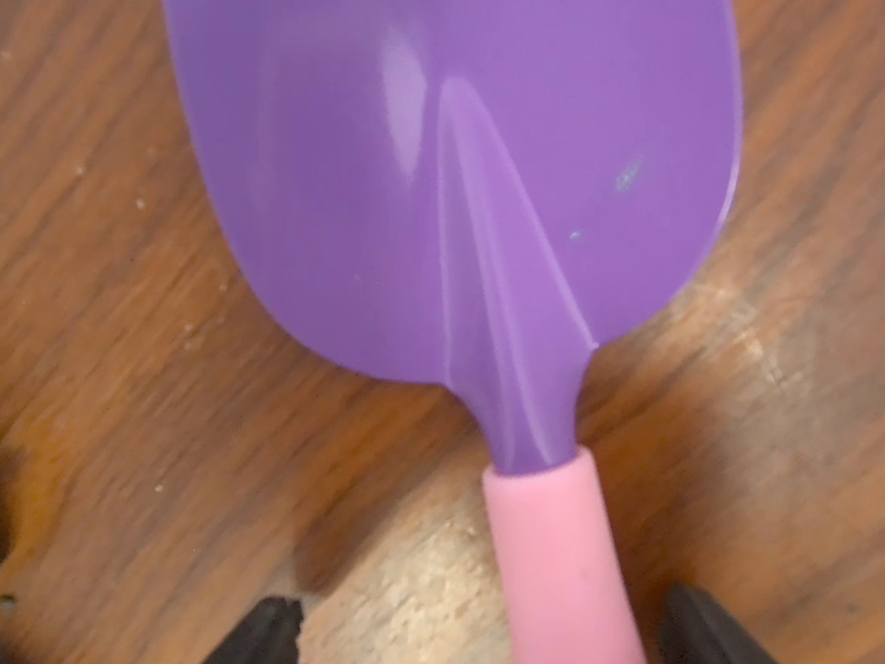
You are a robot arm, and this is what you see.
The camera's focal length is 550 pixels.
how far is the separate purple shovel off the gripper line vertically in the hand cam
(in centimeters)
Answer:
Up by 8.6 cm
Compute the distance along the gripper's forward axis from the finger tips to the separate purple shovel. (in centimeters)
Answer:
2.6 cm
Tell me the sideways distance I'd have to cover to line up with the separate purple shovel. (in centimeters)
Answer:
Left by 0.6 cm
